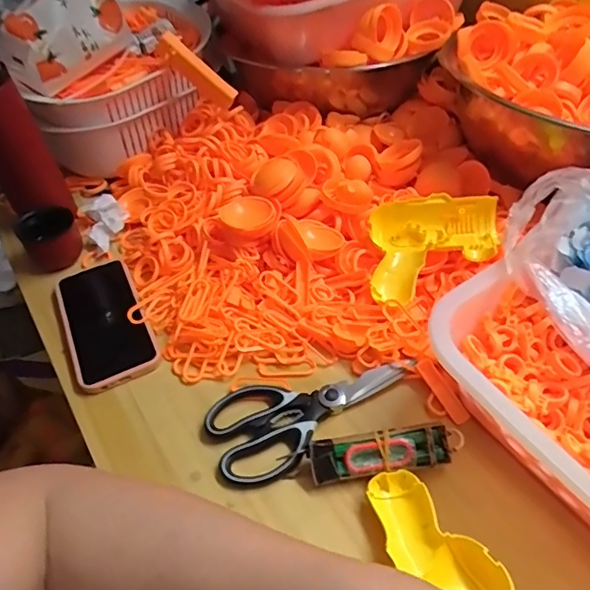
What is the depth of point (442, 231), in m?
0.502
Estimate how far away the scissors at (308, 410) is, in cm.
45.5
